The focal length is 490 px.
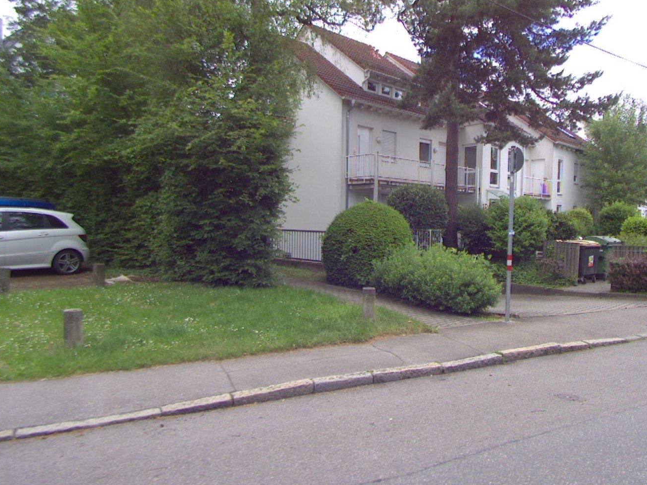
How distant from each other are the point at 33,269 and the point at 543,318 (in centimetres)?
1197

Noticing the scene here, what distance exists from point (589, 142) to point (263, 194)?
27.1m

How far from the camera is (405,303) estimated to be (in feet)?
30.8

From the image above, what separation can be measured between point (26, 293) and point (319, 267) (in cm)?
698

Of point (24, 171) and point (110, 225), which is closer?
point (110, 225)

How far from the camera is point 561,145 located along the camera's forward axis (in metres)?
30.1

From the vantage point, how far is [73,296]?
867 cm

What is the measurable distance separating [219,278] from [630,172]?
89.3ft

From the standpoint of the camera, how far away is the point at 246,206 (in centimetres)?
990

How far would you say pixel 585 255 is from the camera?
14993 mm

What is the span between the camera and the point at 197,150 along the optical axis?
31.9 feet

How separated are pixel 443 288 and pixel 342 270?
2779 millimetres

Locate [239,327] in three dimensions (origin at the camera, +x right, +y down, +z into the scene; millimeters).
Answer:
(-1143, 1130, 6840)

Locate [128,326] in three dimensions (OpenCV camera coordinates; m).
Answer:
(-2.61, 1.09, 6.83)

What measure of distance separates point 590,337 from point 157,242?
10013 mm

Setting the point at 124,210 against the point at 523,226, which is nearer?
the point at 124,210

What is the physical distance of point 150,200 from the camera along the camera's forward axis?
1036cm

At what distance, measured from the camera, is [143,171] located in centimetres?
1153

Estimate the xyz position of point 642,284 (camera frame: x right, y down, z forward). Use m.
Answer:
(8.70, 1.11, 12.54)

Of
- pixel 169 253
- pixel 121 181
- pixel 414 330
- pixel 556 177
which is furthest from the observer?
pixel 556 177

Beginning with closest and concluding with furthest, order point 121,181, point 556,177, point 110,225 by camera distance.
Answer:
point 121,181
point 110,225
point 556,177

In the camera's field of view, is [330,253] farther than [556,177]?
No

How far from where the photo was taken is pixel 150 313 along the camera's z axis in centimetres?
760
